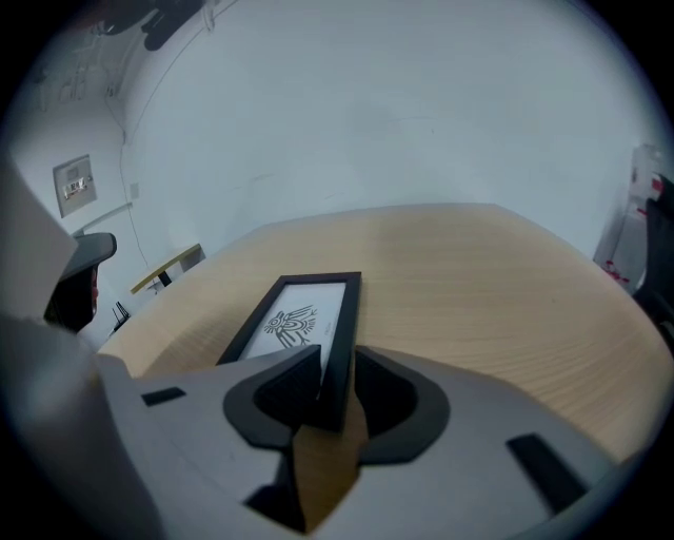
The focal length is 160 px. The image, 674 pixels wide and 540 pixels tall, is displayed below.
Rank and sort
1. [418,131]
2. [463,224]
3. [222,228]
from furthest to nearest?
[222,228], [418,131], [463,224]

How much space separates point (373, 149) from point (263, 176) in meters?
0.450

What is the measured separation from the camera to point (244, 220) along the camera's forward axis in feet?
2.364

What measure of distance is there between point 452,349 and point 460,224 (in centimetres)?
32.6

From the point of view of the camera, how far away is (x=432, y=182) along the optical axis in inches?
17.77

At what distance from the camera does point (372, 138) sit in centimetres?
42.8

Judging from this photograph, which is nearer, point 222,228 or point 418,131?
point 418,131

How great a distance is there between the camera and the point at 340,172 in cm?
51.2

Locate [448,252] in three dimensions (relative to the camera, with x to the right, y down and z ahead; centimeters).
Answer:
(18.5, -2.8, 23.8)

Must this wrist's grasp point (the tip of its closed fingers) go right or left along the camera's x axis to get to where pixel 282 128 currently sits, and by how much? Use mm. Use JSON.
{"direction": "left", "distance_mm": 202}

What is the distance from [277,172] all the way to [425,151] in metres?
0.549

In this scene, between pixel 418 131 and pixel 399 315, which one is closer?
pixel 399 315

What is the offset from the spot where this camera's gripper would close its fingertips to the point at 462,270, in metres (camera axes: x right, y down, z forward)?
(0.186, -0.051, 0.090)

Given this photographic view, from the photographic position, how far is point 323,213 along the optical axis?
1.988 feet

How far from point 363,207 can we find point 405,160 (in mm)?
215

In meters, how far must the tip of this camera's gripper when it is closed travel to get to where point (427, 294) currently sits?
0.135

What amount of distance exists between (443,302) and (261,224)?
0.770m

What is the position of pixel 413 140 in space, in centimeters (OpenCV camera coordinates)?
(23.8, -40.9, 39.9)

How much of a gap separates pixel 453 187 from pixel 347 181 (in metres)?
0.370

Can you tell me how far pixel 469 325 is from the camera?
0.418 ft

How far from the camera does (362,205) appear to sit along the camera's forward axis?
554 millimetres

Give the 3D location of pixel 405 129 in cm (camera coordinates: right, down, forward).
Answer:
(21.3, -44.3, 38.5)

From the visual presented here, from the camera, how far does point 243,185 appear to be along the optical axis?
621 millimetres

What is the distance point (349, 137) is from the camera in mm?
443

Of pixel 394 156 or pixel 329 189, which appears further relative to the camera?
pixel 329 189

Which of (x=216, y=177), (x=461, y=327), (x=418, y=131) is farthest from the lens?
(x=216, y=177)
